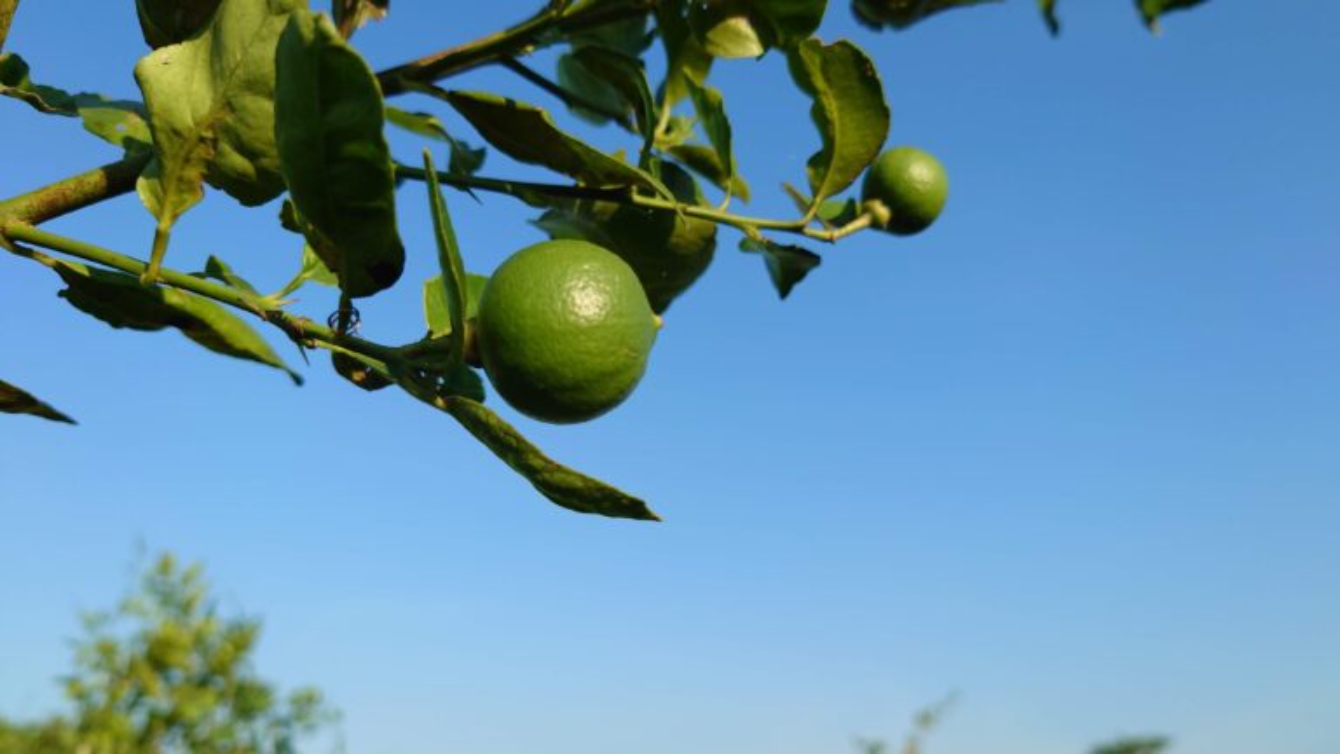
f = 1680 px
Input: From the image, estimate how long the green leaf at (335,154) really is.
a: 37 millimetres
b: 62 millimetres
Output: b
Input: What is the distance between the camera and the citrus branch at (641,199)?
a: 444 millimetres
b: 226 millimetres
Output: a
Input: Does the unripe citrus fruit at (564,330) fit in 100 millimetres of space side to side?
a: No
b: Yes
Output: b
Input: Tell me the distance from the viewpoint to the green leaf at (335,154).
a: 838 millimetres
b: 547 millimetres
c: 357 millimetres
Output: c
